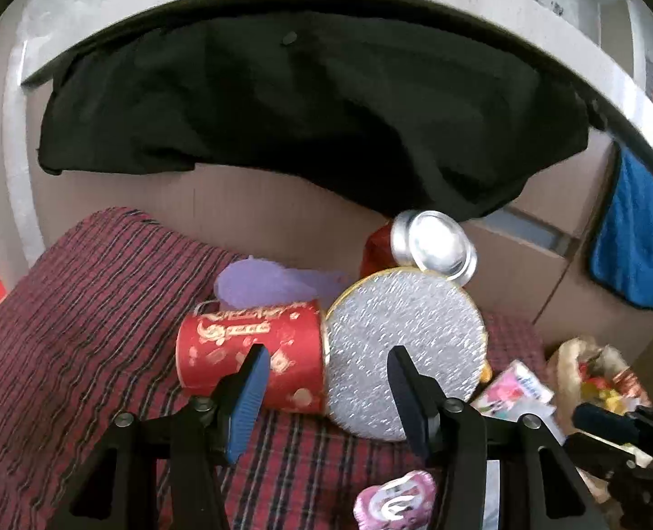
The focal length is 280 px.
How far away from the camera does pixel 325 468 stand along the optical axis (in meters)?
0.129

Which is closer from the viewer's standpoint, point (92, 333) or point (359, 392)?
point (359, 392)

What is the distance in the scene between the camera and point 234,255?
0.294m

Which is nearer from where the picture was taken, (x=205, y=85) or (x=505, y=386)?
(x=505, y=386)

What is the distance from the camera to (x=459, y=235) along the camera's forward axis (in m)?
0.173

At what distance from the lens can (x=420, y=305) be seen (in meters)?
0.145

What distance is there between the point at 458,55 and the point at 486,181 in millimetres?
105

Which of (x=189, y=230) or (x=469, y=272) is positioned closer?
(x=469, y=272)

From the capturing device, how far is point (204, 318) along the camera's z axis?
148 millimetres

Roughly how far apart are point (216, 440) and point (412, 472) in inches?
4.59

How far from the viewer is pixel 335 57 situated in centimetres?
16.3

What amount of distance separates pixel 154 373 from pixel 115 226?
21.0cm

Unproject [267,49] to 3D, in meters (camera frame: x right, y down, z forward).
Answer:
(-0.048, -0.178, 0.175)

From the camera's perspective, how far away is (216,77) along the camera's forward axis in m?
0.196

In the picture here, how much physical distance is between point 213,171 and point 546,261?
37.9cm

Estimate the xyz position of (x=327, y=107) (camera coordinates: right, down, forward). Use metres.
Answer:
(0.001, -0.114, 0.179)

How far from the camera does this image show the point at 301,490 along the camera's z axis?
11.5cm

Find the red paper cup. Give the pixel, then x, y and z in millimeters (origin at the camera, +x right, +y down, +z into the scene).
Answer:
(296, 350), at (-15, 43, 135)
